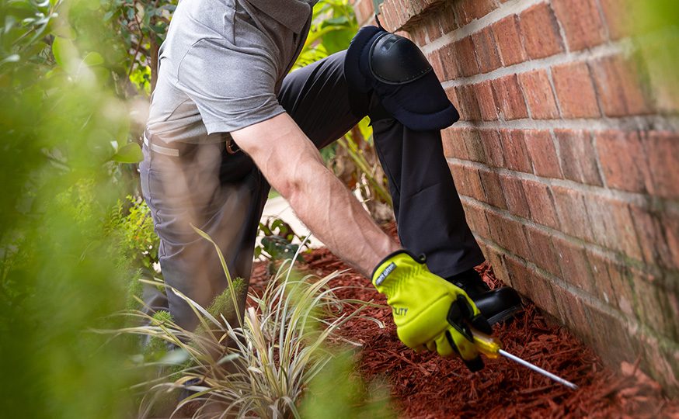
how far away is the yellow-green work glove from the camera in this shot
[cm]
161cm.
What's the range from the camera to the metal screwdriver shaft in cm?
155cm.
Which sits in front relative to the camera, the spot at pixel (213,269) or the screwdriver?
The screwdriver.
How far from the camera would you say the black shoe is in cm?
194cm.
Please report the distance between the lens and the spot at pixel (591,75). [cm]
143cm.
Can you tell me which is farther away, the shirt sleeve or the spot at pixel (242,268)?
The spot at pixel (242,268).
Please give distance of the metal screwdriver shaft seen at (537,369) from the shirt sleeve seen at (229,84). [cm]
69cm.
